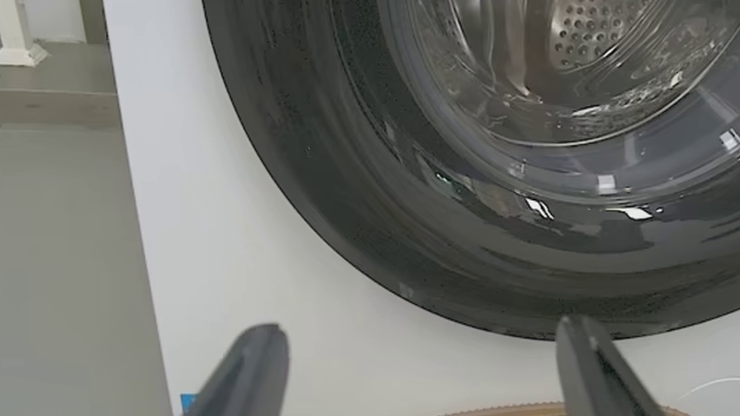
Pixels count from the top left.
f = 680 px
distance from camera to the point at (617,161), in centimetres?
Around 45.7 cm
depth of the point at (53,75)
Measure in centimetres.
Around 116.9 cm
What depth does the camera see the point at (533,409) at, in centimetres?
Around 51.0 cm
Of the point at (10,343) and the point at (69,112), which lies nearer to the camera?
The point at (10,343)
